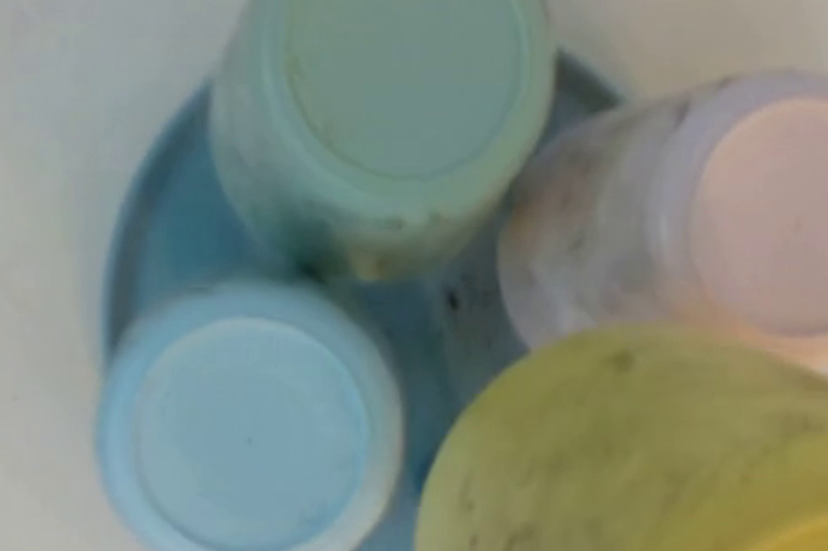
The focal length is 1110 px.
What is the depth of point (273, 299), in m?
0.21
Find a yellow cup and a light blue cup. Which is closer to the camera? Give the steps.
Yellow cup: at (735, 540), depth ~ 10.2 cm
Light blue cup: at (251, 412), depth ~ 21.1 cm
Comparison: 10.2 < 21.1
Closer: yellow cup
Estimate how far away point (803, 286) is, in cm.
22.1
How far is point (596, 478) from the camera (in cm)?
12.2
